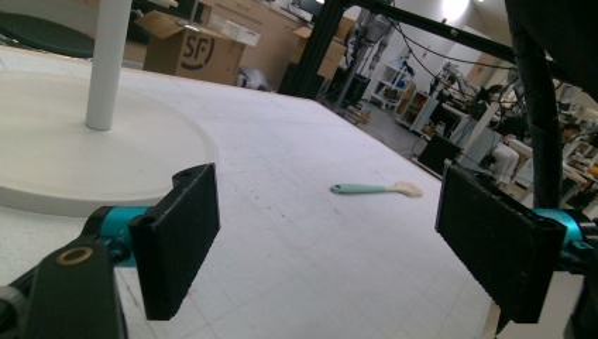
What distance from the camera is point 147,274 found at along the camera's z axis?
0.07 meters

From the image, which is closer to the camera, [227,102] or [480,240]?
[480,240]

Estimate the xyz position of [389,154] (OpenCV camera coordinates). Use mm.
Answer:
(191, -30, 645)

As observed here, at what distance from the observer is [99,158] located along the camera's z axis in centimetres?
22.5

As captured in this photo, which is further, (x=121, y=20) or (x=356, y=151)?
(x=356, y=151)

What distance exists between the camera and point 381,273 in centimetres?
26.9

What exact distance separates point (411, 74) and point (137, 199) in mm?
4899

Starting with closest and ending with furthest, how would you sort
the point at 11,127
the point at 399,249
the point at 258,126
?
the point at 11,127
the point at 399,249
the point at 258,126

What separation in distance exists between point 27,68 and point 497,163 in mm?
3814

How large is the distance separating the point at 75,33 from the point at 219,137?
3.822 feet

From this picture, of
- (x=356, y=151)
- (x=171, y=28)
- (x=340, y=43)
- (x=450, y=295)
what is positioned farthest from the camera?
(x=340, y=43)

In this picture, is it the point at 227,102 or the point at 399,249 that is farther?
the point at 227,102

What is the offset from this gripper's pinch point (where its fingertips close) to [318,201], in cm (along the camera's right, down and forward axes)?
(1.1, 2.8, 22.0)

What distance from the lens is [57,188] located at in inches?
7.25

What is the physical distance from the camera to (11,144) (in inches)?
7.89

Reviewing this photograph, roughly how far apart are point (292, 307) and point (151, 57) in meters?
1.93

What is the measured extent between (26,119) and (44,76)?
92 mm

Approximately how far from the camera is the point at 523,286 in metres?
0.07

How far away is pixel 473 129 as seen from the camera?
11.157 feet

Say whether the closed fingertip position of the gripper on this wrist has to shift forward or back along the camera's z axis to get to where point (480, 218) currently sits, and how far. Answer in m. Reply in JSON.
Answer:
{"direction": "back", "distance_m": 0.030}

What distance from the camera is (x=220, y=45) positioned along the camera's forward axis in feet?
6.04

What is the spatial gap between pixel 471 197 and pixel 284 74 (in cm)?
354.1

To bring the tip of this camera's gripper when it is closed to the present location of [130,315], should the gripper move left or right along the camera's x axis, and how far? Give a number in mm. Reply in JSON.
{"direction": "left", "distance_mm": 93}

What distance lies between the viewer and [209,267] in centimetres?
19.6

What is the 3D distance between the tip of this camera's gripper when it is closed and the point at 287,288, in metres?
0.12

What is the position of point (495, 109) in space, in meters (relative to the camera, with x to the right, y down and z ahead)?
(1.996, -0.603, 3.089)

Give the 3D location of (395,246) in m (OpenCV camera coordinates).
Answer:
(0.101, 0.081, 0.320)
